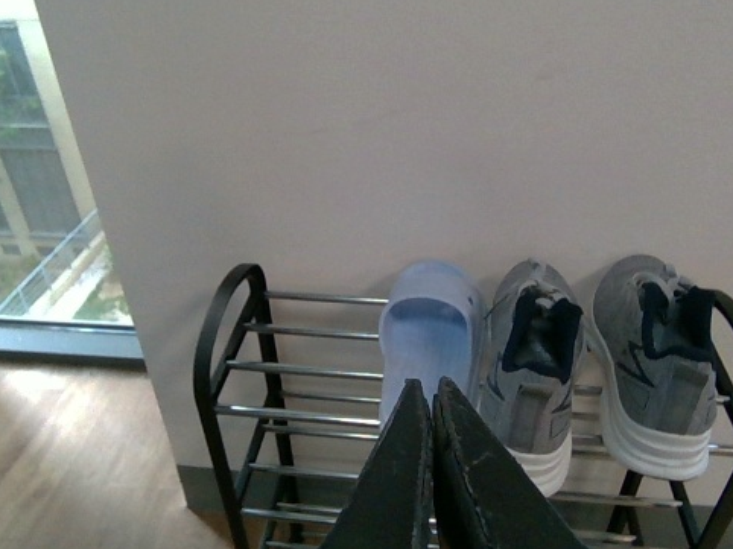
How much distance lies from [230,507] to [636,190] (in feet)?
1.750

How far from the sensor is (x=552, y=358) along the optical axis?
0.471 m

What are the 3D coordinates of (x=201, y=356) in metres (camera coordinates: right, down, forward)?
(-0.146, 0.073, 0.544)

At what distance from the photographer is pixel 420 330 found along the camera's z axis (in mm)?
598

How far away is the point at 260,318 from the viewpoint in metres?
0.699

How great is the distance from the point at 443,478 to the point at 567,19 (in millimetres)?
526

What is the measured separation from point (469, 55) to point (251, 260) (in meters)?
0.335

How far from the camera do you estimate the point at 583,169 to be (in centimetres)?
59.6

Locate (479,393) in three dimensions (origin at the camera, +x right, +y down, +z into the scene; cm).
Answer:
(10.0, 10.5, 53.6)

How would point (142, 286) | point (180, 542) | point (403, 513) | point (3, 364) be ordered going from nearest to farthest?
1. point (403, 513)
2. point (142, 286)
3. point (180, 542)
4. point (3, 364)

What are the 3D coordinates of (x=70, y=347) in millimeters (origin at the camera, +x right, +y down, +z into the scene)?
(-678, 167, 1403)

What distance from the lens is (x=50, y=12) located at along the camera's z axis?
1.855 ft

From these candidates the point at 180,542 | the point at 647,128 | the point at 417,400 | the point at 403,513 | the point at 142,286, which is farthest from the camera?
the point at 180,542

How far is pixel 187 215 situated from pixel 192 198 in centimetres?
2.3

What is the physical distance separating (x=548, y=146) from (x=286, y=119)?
0.260 metres

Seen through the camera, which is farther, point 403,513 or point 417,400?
point 417,400

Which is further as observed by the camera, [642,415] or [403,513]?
[642,415]

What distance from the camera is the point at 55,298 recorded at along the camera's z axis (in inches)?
56.42

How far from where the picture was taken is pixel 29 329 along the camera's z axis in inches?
57.25

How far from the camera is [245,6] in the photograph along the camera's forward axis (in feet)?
1.780

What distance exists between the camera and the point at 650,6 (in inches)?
19.81

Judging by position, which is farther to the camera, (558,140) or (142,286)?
(142,286)

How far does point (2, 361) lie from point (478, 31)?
4.384 ft
